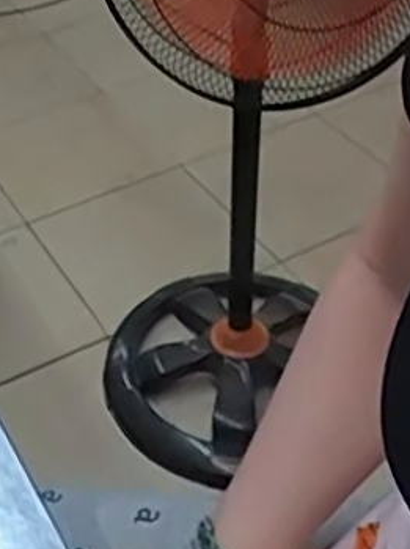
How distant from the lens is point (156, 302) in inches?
64.65

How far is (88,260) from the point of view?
1.89 meters

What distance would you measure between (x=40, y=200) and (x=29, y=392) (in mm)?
556

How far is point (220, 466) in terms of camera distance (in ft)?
4.67

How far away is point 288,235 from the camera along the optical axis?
1764 mm

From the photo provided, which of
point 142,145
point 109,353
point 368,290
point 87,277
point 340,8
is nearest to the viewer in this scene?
point 368,290

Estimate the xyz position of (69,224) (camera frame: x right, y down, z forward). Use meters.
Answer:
(-0.288, -0.107, 1.890)

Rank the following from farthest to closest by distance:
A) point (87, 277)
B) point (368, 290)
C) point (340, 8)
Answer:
point (87, 277)
point (340, 8)
point (368, 290)

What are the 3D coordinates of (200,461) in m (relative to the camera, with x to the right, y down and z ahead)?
(-0.009, 0.293, 1.440)

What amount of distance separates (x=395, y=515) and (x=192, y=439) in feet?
3.42

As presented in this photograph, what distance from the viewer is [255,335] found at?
1518mm

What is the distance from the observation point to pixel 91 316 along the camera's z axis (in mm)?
1857

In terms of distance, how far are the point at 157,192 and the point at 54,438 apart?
27.60 inches

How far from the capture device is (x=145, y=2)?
3.321 ft

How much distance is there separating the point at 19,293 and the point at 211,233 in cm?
45.2

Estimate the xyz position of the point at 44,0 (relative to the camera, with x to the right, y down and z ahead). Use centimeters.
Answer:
(-47.5, -81.5, 257.8)

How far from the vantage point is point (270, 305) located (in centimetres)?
160.4

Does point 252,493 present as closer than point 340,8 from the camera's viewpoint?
Yes

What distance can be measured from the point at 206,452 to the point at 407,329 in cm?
115.7

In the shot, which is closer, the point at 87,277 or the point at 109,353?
the point at 109,353

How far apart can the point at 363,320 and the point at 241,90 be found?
76.1 centimetres

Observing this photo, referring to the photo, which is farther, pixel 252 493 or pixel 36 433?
pixel 36 433

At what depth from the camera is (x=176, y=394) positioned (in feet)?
4.97
